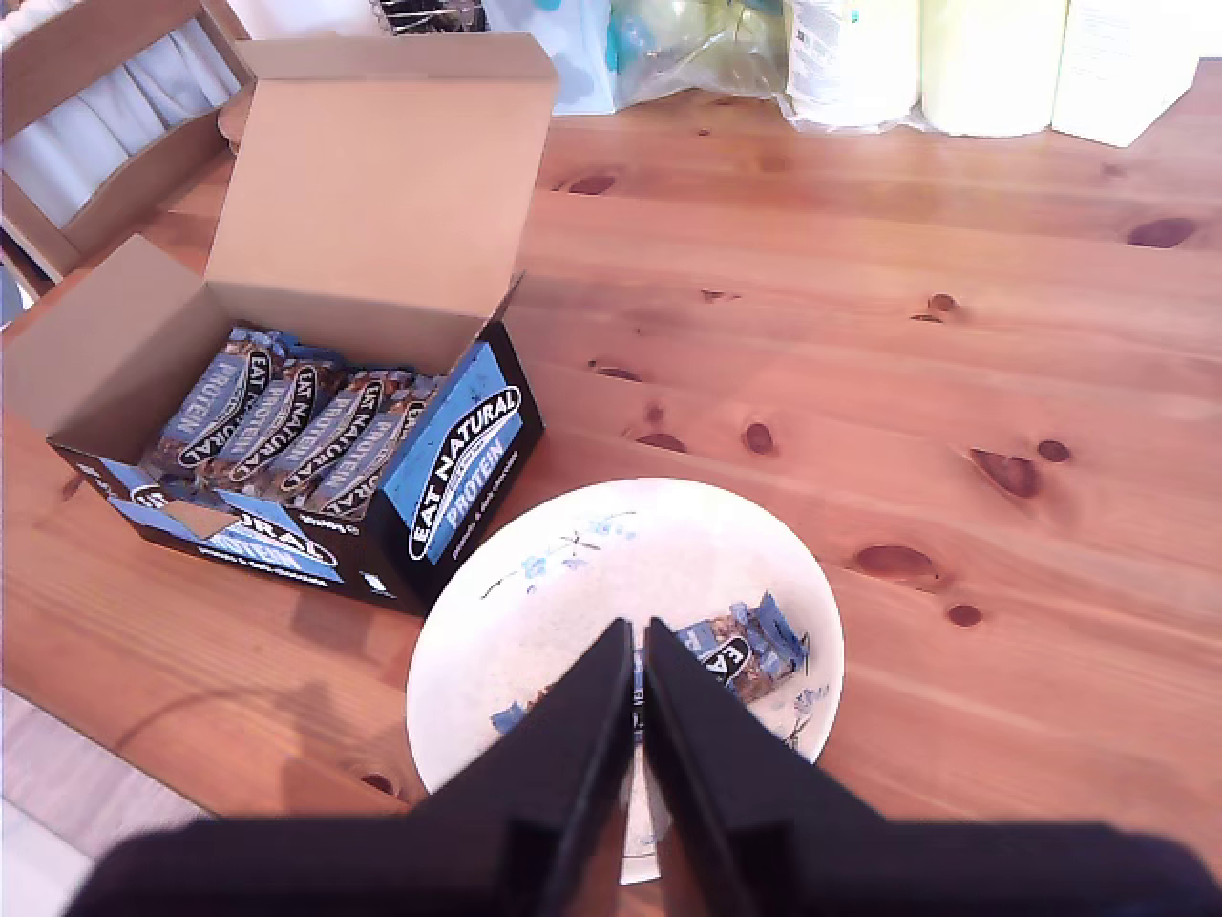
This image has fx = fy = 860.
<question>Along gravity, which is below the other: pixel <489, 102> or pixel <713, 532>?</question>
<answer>Pixel <713, 532> is lower.</answer>
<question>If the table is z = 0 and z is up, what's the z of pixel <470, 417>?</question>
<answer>Its height is 7.2cm.</answer>
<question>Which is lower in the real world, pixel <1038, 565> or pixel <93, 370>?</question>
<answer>Pixel <1038, 565> is lower.</answer>
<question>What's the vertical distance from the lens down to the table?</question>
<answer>The camera is at 36.7cm.</answer>
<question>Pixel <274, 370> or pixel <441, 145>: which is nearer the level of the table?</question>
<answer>It's pixel <274, 370>.</answer>
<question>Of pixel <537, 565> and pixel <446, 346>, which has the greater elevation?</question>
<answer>Pixel <446, 346> is higher.</answer>
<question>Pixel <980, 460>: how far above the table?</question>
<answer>It's 0.0cm up.</answer>
